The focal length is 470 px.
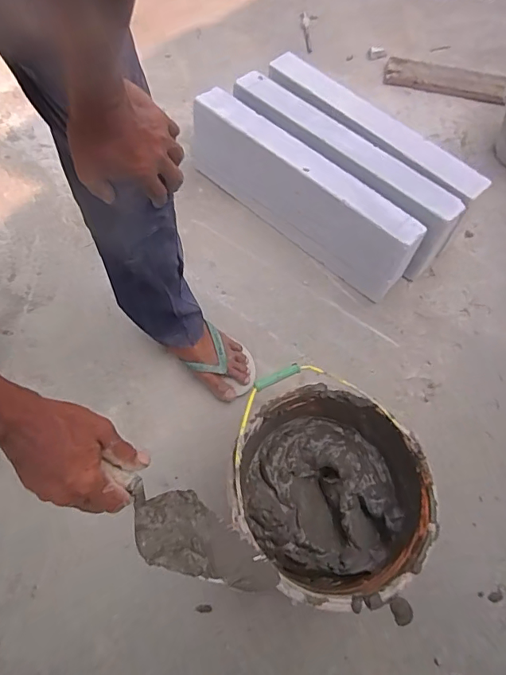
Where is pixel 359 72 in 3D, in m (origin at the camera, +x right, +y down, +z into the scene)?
(0.327, -0.817, 1.445)

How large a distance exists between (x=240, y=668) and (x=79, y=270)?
2.673 feet

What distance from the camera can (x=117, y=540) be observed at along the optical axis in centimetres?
77.2

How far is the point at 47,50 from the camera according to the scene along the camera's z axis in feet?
1.55

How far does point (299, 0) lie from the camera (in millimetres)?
1548

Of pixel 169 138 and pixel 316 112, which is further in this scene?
pixel 316 112

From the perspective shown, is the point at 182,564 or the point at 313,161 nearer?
the point at 182,564

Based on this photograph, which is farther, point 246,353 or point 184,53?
point 184,53

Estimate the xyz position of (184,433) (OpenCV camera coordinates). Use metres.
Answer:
(-0.126, 0.177, 0.867)

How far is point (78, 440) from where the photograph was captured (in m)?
0.42

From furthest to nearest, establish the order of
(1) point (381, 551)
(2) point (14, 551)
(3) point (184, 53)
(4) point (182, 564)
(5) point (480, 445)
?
(3) point (184, 53) → (5) point (480, 445) → (2) point (14, 551) → (1) point (381, 551) → (4) point (182, 564)

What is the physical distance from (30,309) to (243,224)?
514mm

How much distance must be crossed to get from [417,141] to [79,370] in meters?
0.86

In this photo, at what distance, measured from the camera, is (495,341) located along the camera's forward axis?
100.4 centimetres

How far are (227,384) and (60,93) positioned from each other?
56.0 centimetres

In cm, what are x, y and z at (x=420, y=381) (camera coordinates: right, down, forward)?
(34.1, 9.0, 95.6)

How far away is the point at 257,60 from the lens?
149.3 centimetres

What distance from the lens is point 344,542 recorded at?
0.72 meters

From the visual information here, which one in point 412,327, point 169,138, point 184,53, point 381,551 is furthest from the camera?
point 184,53

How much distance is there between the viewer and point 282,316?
1021mm

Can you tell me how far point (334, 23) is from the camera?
1517 millimetres

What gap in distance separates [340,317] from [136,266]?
0.49m

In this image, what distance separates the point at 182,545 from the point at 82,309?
0.66 m
